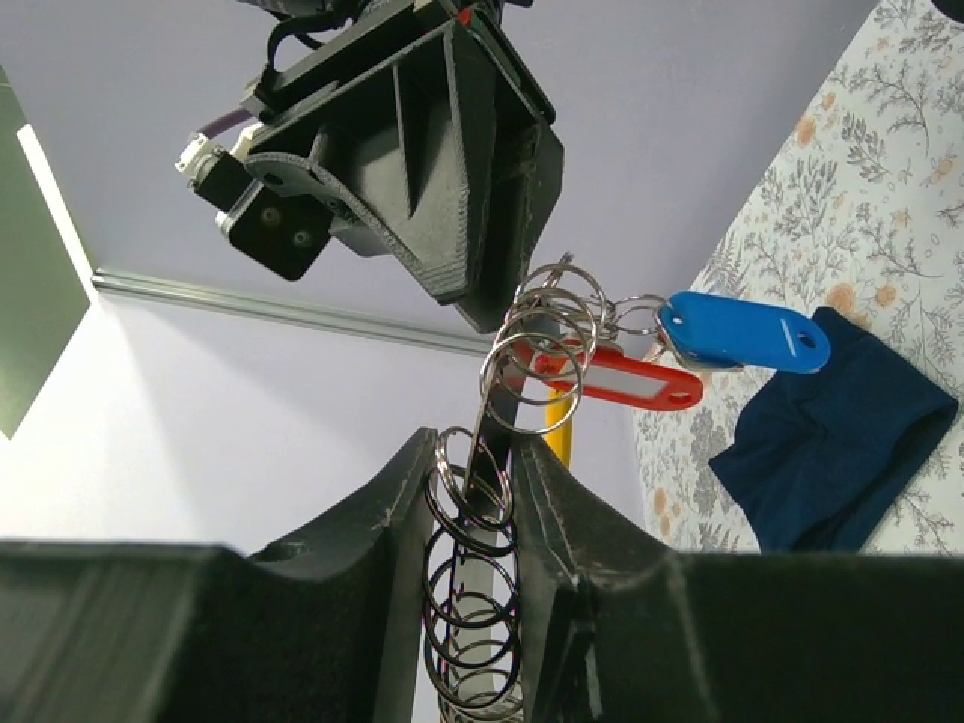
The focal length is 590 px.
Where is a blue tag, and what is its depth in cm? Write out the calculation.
Pixel: (725, 330)
Endpoints: (660, 320), (828, 347)
Apparent span = √((828 - 660)² + (347 - 320)²) = 170 px
Real span ≈ 4.6 cm
Distance from the camera = focal length × real span / apparent span = 590 × 4.6 / 170 = 16.0 cm
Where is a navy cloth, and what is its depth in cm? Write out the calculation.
Pixel: (832, 443)
Endpoints: (758, 537), (895, 352)
Apparent span = √((895 - 758)² + (537 - 352)²) = 230 px
Real span ≈ 20.8 cm
Distance from the camera = focal length × real span / apparent span = 590 × 20.8 / 230 = 53.4 cm
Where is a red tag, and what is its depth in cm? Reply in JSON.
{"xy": [621, 380], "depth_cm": 15.1}
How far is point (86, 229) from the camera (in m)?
0.897
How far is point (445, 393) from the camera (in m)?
0.997
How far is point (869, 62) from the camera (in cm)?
56.3
